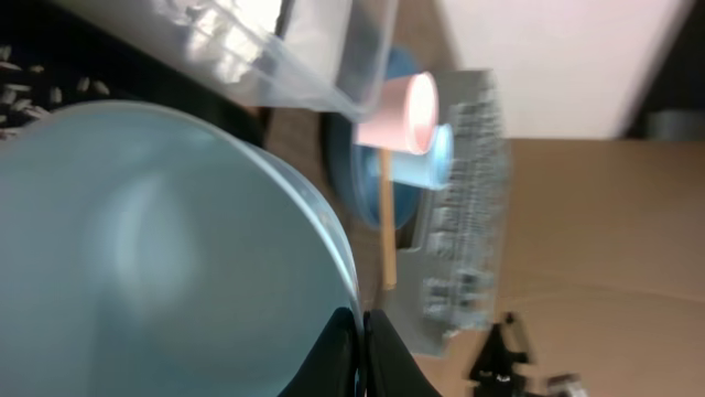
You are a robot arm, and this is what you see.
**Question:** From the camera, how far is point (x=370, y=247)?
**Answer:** Roughly 18.8 in from the viewpoint.

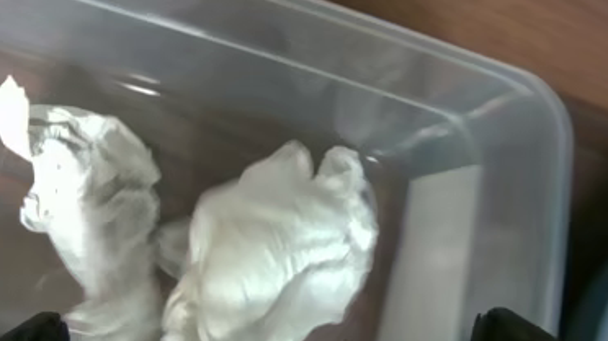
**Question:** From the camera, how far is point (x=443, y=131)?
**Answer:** Roughly 7.6 in from the viewpoint.

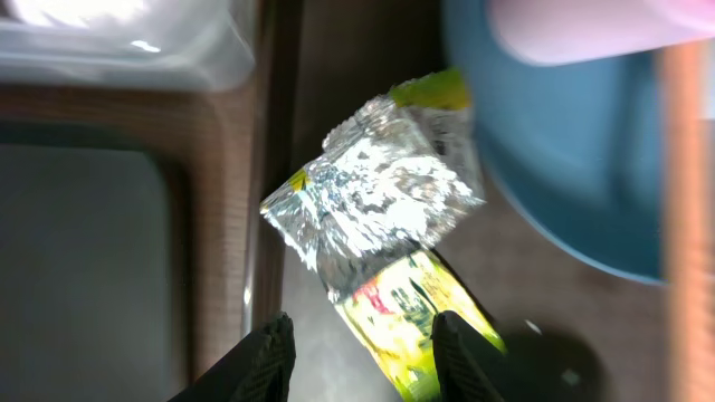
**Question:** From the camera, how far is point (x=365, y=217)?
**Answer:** Roughly 5.9 in from the viewpoint.

